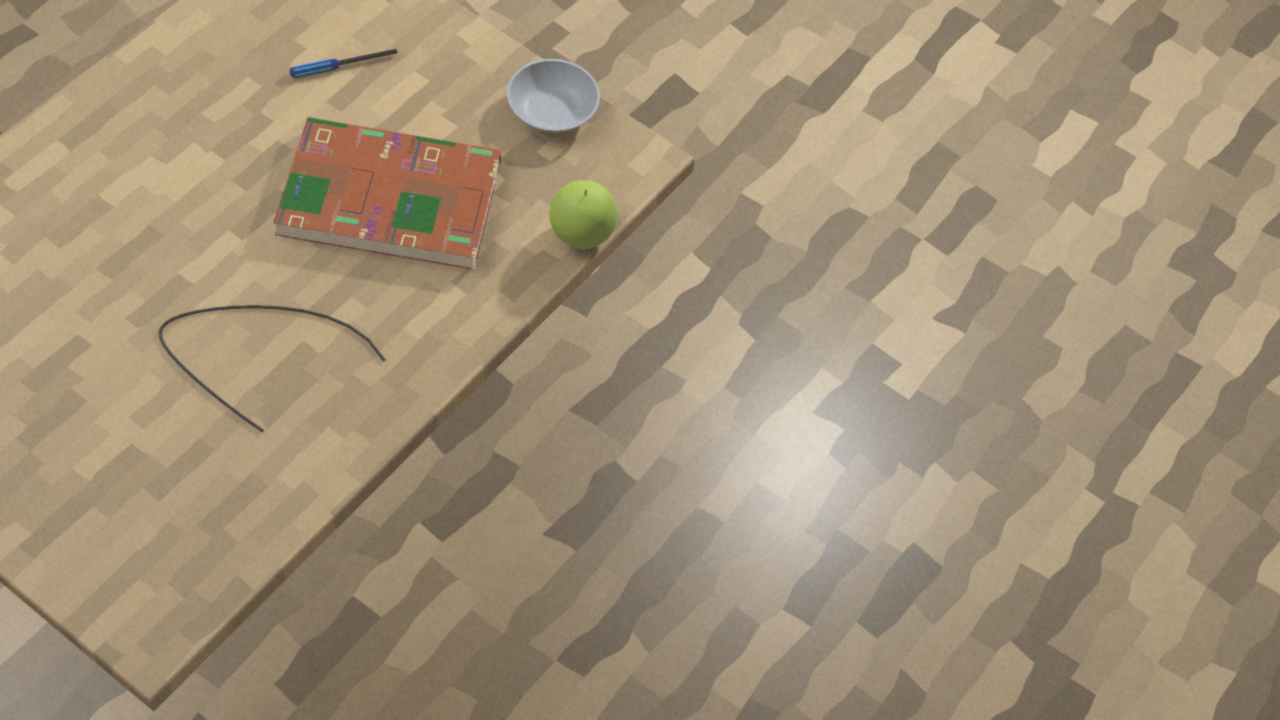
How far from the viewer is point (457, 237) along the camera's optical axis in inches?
80.01

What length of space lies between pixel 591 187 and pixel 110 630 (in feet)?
2.34

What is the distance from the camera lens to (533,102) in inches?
85.59

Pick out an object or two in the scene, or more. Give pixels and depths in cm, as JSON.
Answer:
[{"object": "screwdriver", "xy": [332, 64], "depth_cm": 216.8}]

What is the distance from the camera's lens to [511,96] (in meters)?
2.15

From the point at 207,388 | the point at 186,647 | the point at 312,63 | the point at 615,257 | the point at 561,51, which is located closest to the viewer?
the point at 186,647

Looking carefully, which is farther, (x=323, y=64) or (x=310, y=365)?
(x=323, y=64)

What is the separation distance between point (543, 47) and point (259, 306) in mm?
1470

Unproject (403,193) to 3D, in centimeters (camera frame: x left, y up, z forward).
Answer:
(27.5, 19.3, 205.9)

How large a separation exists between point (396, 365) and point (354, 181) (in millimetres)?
243

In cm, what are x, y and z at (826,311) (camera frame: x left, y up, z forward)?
(-32.3, 8.4, 307.1)

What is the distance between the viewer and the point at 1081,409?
3.01 m

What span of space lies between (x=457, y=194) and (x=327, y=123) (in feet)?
0.61

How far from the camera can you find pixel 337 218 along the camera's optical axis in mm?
2032

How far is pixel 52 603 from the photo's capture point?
5.847ft

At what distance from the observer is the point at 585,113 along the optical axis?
7.092ft

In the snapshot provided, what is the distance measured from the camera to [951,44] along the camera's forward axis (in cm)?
342.8

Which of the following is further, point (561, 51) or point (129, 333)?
point (561, 51)
